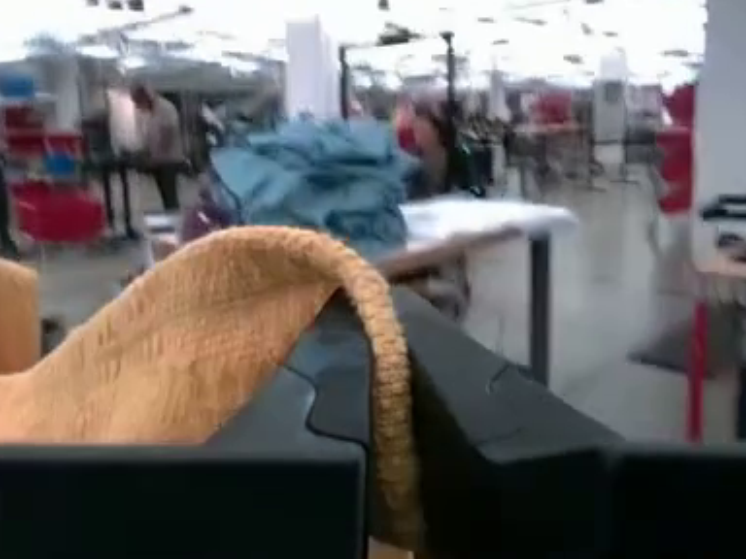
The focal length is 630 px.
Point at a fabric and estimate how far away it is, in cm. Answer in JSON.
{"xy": [311, 175], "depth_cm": 168.2}
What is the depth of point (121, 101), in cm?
485.7
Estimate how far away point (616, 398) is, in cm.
293.4
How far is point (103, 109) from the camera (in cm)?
493.8
